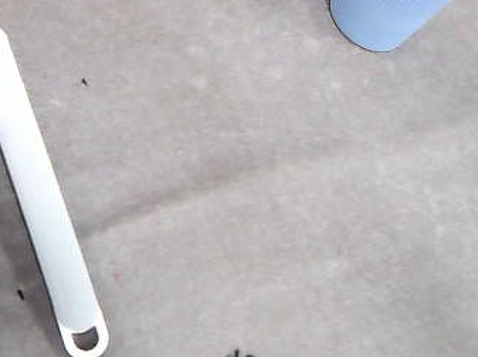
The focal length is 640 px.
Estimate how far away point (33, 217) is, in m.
0.288
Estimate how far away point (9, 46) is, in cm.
30.9
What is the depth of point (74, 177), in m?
0.317
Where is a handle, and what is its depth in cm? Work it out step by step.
Pixel: (81, 323)
Edge pixels: (17, 197), (57, 184)
Span in pixels = √((57 − 17)² + (197 − 184)²) = 42 px
True span ≈ 1.8 cm
Distance = focal length × true span / span in pixels = 640 × 1.8 / 42 = 27.4 cm
